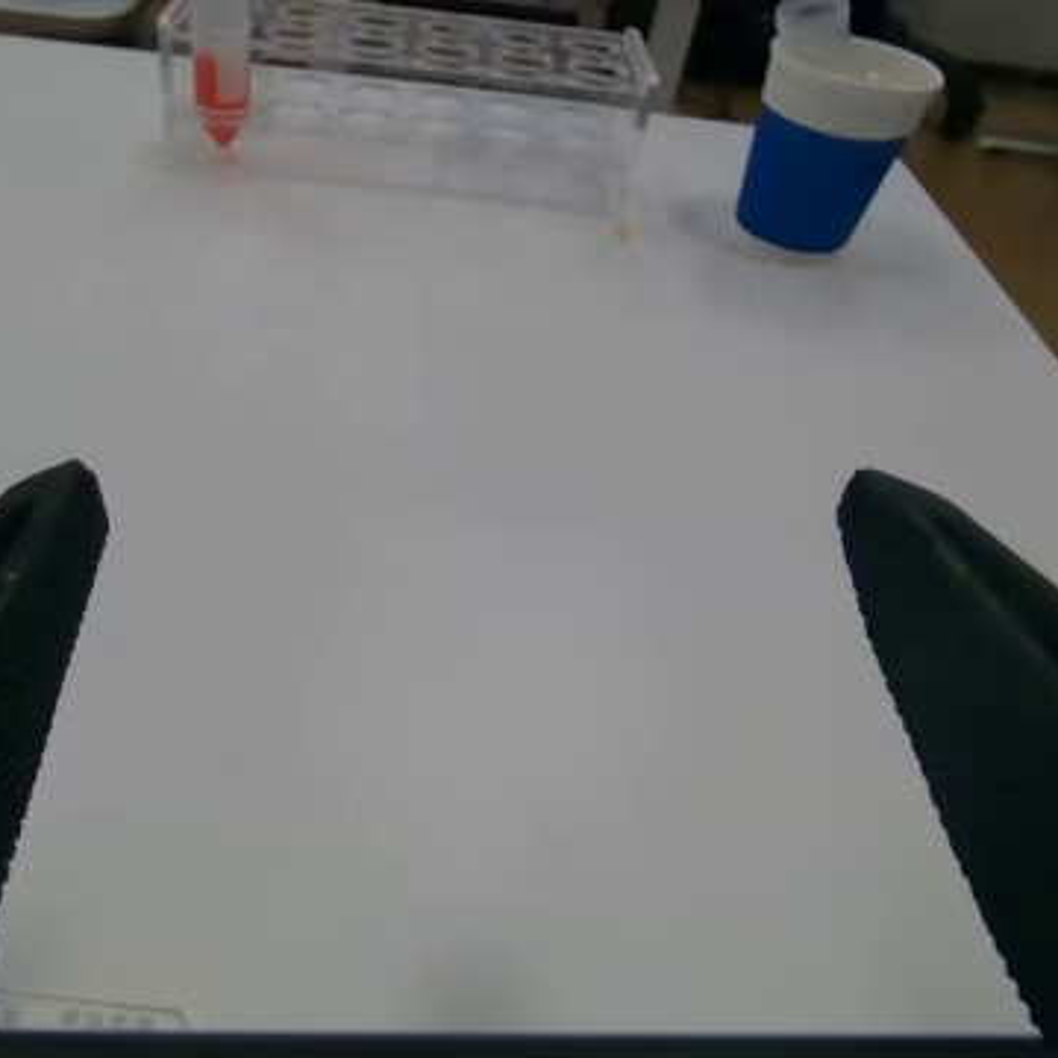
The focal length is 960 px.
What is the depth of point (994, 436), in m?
0.40
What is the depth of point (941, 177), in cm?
253.1
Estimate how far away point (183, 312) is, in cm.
41.1
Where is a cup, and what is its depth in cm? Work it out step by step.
Position in the image: (850, 92)
Edges: (757, 129), (892, 158)
Size in the image = sqrt((892 - 757)^2 + (158 - 129)^2) = 138 px
Real size ≈ 6.3 cm
Distance from the camera = focal length * real size / size in the image = 960 * 6.3 / 138 = 43.8 cm
